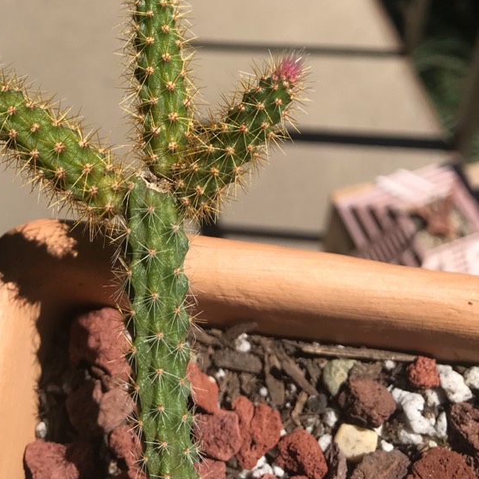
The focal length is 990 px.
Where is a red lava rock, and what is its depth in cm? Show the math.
Position in the image: (100, 342)
Edges: (82, 314), (126, 381)
Apparent size = √((126 − 82)² + (381 − 314)²) = 80 px
True size ≈ 3.1 cm
Distance from the camera = focal length × true size / apparent size = 990 × 3.1 / 80 = 38.4 cm
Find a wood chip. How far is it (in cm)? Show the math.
Position in the image: (354, 352)
Edges: (297, 347), (416, 357)
Apparent size = √((416 − 297)² + (357 − 347)²) = 119 px
True size ≈ 4.5 cm
Distance from the camera = focal length × true size / apparent size = 990 × 4.5 / 119 = 37.4 cm
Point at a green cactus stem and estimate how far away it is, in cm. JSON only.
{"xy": [158, 62], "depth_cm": 32.0}
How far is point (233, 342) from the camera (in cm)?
37.8
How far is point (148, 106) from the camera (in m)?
0.324
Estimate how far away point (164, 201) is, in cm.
32.6
